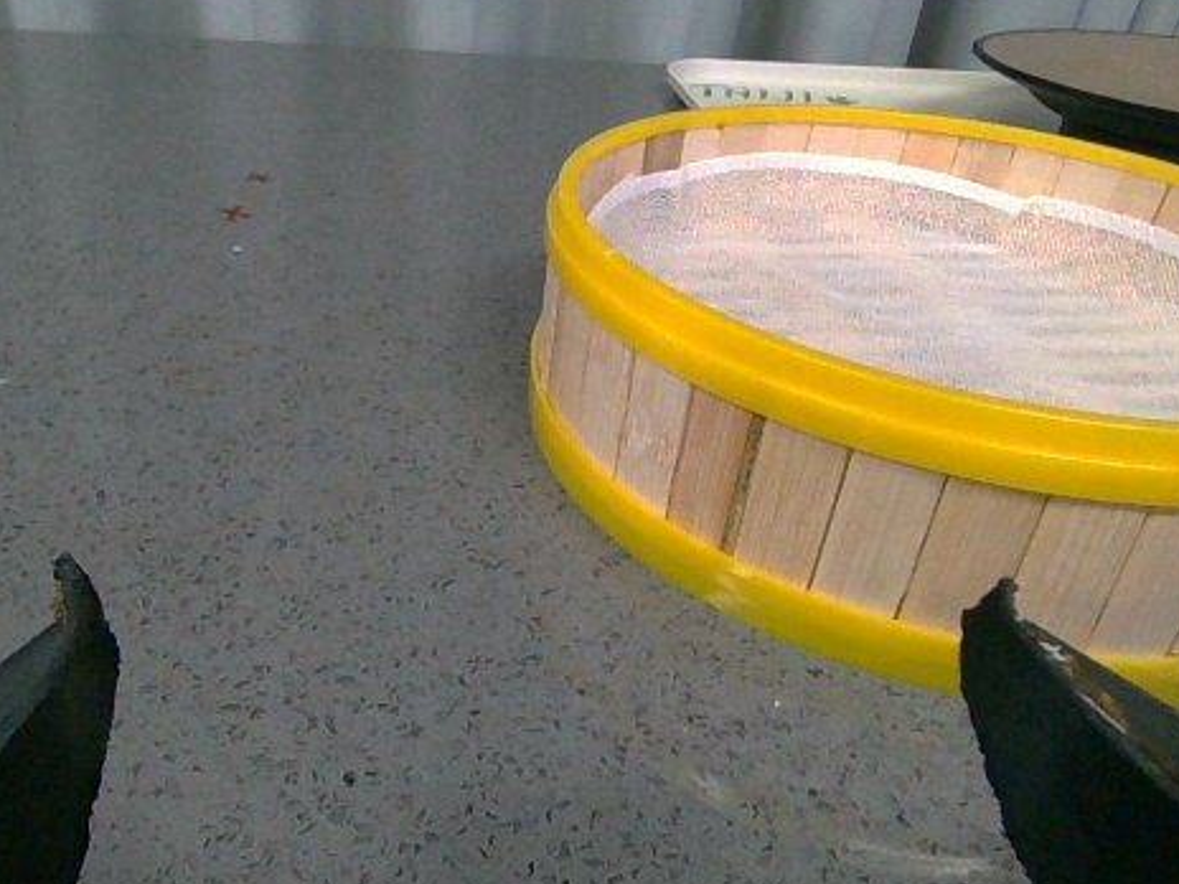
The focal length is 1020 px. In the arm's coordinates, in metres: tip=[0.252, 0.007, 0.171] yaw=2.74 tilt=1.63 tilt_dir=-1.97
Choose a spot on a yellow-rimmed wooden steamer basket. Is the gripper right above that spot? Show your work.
Yellow-rimmed wooden steamer basket: at (837, 501)
Spot straight below the gripper: below the image
Error right in the image: about 0.072 m
Error up in the image: about 0.092 m
Image right, in the arm's axes = (cos(yaw), sin(yaw)) = (cos(2.74), sin(2.74)) = (-0.920, 0.391)
Image up, in the arm's axes = (-sin(yaw), cos(yaw)) = (-0.391, -0.920)
Move = error right * image right + error up * image up = 0.072 * (-0.920, 0.391) + 0.092 * (-0.391, -0.920) = (-0.102, -0.056) m
New position = tip + move = (0.252, 0.007) + (-0.102, -0.056) = (0.150, -0.049) m
Length of the move = sqrt((-0.102)^2 + (-0.056)^2) = 0.116 m
Lined up (within 0.02 m)? 0.116 >= 0.02, so no
